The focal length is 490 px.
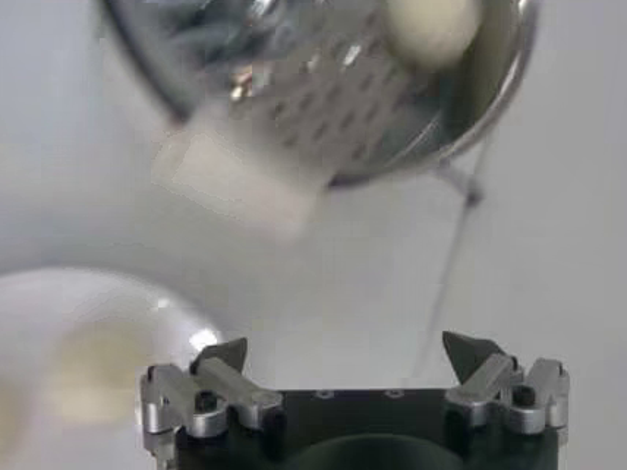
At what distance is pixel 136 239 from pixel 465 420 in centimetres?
33.7

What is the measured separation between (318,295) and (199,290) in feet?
0.39

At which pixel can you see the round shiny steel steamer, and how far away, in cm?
(323, 59), 34.3 cm

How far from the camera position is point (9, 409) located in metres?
0.37

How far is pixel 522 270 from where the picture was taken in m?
0.60

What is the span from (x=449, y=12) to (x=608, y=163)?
454 mm

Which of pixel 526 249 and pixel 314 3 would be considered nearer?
pixel 314 3

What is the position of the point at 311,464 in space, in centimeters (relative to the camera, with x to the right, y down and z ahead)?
(-0.1, 6.2, 13.1)

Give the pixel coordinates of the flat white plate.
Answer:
(16, 353)

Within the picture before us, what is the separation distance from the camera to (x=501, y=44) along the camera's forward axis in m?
0.34

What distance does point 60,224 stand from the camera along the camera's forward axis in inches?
15.52

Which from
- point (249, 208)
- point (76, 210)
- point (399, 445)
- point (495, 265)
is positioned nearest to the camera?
point (399, 445)

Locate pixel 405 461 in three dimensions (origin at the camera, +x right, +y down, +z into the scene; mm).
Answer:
(25, 61, 129)

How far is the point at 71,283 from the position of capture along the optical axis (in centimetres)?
38.8

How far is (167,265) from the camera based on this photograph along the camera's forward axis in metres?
0.43

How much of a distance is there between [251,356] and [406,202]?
23.4cm

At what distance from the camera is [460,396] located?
0.16 m

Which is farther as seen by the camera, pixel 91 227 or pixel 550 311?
pixel 550 311

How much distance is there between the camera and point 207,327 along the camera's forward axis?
42.6cm
